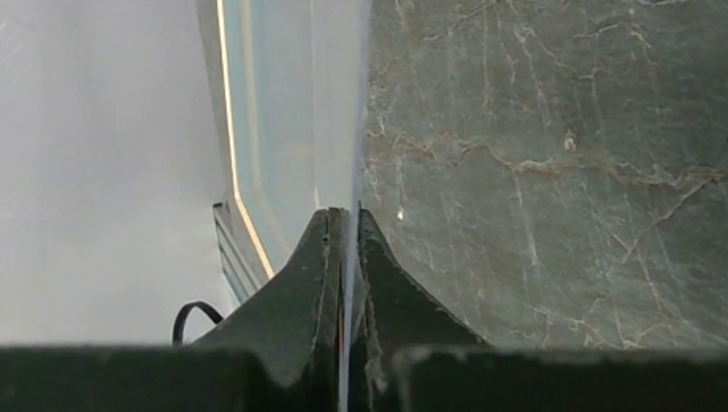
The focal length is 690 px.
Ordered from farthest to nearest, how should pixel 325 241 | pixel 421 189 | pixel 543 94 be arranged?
pixel 421 189
pixel 543 94
pixel 325 241

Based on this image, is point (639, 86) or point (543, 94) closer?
point (639, 86)

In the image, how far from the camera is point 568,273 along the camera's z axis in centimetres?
16.3

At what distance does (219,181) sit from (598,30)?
590mm

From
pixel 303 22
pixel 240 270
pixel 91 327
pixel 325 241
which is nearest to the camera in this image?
pixel 325 241

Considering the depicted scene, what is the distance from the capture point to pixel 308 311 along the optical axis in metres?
0.090

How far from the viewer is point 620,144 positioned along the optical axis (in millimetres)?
136

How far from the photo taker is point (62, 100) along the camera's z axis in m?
0.605

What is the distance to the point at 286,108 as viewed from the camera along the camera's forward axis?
36.1 cm

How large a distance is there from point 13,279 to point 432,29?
584 mm

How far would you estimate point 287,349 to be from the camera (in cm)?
7.7

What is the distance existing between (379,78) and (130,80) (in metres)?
0.448

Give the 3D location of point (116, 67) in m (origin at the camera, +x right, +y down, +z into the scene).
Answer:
(-0.226, -0.127, 0.613)

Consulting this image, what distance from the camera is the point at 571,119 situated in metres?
0.148

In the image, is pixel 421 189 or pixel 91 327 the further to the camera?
pixel 91 327

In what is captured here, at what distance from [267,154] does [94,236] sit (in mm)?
333

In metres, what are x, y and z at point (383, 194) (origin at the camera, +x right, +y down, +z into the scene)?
(0.007, -0.005, 0.261)

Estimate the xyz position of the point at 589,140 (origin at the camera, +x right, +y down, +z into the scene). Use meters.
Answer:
(0.047, -0.014, 0.145)

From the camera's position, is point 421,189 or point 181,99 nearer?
point 421,189

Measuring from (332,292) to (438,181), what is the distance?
0.122 m

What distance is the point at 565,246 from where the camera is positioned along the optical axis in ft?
0.529

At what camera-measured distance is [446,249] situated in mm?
222

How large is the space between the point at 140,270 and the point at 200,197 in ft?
0.310
